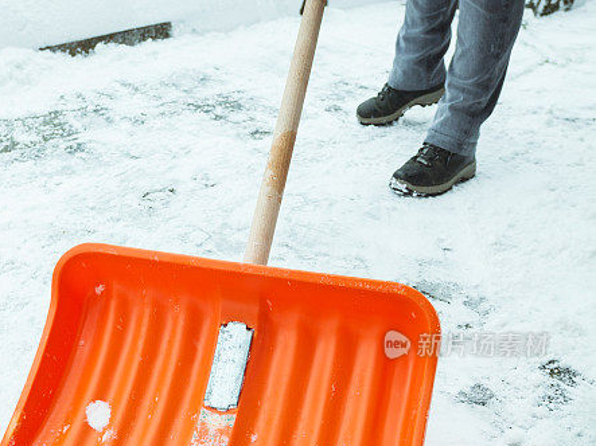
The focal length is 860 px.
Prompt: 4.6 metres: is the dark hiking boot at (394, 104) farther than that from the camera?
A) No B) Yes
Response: A

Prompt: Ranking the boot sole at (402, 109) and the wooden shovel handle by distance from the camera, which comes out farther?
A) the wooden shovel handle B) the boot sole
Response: B

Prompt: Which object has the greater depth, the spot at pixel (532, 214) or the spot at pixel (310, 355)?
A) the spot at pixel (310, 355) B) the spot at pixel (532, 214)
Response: B

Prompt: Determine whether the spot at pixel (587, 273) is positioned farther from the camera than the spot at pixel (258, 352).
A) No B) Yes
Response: B

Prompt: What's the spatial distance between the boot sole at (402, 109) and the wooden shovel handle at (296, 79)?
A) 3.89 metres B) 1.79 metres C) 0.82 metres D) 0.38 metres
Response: C

